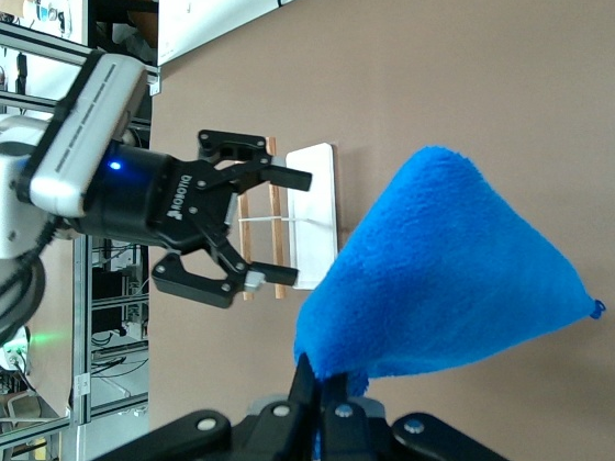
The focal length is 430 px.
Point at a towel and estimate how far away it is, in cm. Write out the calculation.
Location: (443, 279)
Endpoints: (350, 389), (522, 220)
Size in pixels = √((522 − 350)² + (389 − 220)²) = 241 px
Actual size ≈ 7.9 cm
Distance = focal length × actual size ÷ size in pixels = 430 × 7.9 ÷ 241 = 14.1 cm
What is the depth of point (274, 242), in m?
0.687
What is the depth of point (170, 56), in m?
1.038
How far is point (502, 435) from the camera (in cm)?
50.5
